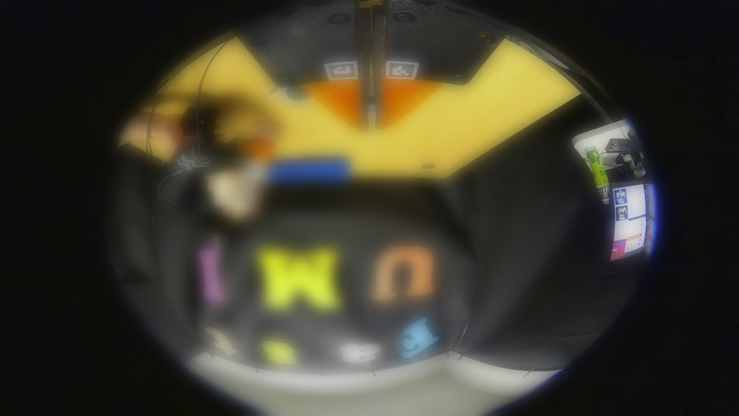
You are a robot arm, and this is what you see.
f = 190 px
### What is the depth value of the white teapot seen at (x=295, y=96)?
About 7.9 in from the camera.

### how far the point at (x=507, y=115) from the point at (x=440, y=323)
Close to 42.0 in.

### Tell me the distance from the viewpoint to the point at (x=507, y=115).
Depth: 10.4 in.

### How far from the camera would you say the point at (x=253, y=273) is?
I'd say 23.9 in.

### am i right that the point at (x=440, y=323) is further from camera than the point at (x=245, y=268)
yes

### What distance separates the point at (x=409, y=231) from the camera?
Looks like 29.5 in.

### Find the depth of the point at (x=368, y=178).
That's 29.6 in.

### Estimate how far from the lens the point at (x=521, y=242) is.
The depth is 22.3 in.

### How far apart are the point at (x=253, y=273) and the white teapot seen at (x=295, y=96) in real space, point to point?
Close to 29.8 in.

